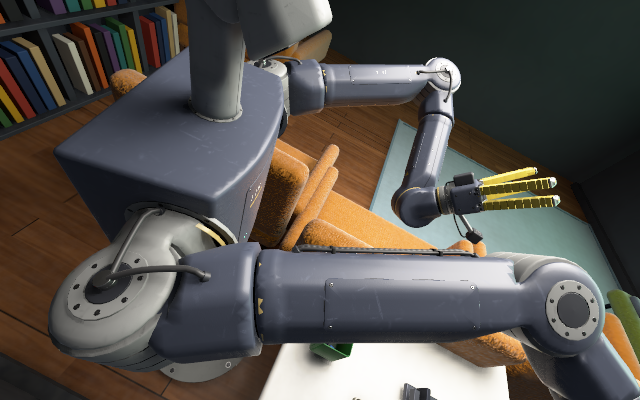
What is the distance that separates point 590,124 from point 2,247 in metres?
6.079

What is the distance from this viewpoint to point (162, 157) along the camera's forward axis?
0.894 feet

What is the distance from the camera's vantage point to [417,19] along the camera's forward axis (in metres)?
3.518

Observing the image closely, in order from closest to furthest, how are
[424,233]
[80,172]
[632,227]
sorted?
[80,172]
[424,233]
[632,227]

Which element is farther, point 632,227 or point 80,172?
point 632,227

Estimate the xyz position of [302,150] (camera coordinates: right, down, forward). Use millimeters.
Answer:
(-169, -479, 2444)

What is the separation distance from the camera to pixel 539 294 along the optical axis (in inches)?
10.17

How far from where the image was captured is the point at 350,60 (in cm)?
413.3

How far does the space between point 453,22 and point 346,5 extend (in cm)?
151.2

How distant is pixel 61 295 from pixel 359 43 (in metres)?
4.603

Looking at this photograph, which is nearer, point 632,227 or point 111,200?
point 111,200

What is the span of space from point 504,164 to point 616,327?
2797 millimetres

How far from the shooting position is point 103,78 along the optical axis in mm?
1916

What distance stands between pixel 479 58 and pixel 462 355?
405.2 centimetres

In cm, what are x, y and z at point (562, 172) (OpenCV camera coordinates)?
(399.0, -45.2, 415.9)

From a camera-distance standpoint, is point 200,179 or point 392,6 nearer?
point 200,179

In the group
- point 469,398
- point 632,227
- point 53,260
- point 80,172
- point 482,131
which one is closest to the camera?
point 80,172

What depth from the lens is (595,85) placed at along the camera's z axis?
3317mm

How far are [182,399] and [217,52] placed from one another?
1488mm

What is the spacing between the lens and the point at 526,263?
11.04 inches

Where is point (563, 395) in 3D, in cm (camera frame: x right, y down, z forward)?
(27.5, 22.0, 28.5)

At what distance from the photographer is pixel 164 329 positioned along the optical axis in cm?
22.0

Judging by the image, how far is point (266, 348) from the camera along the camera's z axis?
1387 mm
